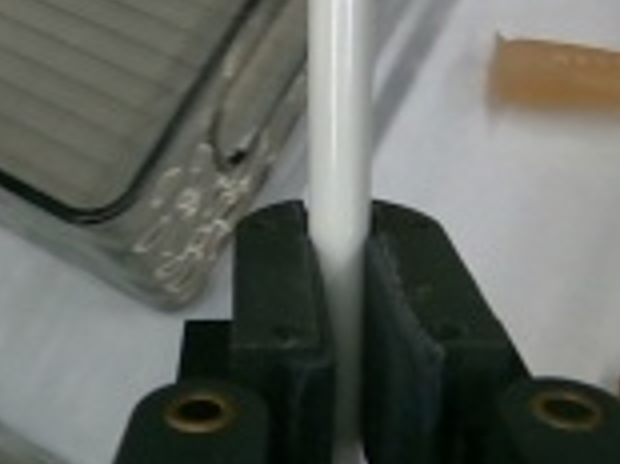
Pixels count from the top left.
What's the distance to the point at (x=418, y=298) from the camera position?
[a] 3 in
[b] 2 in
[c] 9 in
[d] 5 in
a
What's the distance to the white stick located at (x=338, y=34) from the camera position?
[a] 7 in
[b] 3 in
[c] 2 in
b
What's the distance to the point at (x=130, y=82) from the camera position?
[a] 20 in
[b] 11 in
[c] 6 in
b
